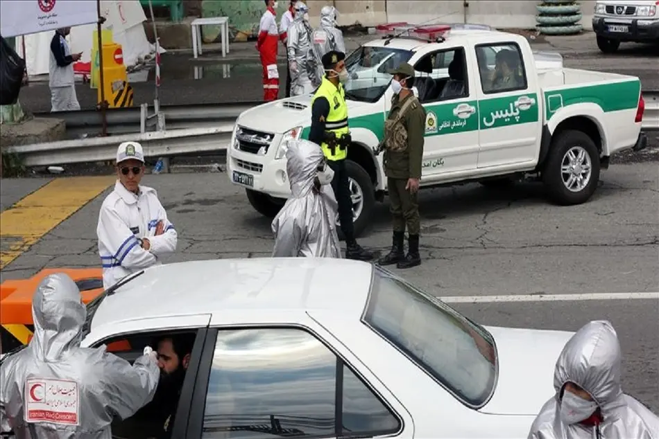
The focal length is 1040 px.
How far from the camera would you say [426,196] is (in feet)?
41.1

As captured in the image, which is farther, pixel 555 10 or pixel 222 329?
pixel 555 10

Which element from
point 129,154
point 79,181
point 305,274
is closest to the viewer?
point 305,274

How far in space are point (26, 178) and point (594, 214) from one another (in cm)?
754

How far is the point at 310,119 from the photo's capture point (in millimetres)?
10656

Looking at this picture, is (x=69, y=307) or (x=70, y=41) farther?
(x=70, y=41)

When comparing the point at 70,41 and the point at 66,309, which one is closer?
the point at 66,309

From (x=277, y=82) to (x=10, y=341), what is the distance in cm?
1120

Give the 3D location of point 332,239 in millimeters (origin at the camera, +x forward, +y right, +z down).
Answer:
(6973, 21, 132)

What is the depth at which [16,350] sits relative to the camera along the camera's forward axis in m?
4.97

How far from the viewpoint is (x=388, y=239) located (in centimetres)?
1075

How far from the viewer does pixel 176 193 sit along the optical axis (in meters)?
12.9

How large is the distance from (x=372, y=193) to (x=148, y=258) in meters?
4.85

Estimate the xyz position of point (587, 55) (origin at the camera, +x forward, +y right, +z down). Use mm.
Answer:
(22531, 5571, -3561)

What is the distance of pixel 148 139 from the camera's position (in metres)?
14.0

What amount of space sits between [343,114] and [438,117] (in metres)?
1.26

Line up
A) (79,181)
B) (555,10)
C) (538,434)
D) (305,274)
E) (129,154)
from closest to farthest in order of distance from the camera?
(538,434) → (305,274) → (129,154) → (79,181) → (555,10)

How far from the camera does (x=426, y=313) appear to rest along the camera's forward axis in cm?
489

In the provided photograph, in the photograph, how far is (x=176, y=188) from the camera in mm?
13156

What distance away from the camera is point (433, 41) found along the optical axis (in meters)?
11.1

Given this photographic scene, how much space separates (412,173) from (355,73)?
7.40 ft

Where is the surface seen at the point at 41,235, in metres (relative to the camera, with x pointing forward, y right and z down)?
(11.35, -3.14, 0.17)

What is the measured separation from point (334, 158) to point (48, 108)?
33.0 feet
